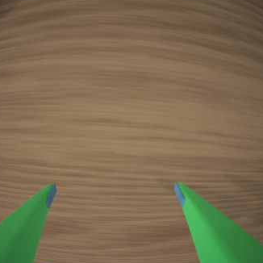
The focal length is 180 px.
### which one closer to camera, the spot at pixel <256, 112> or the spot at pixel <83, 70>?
spot at pixel <83, 70>

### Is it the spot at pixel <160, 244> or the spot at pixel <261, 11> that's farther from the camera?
spot at pixel <160, 244>

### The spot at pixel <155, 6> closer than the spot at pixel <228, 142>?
Yes.

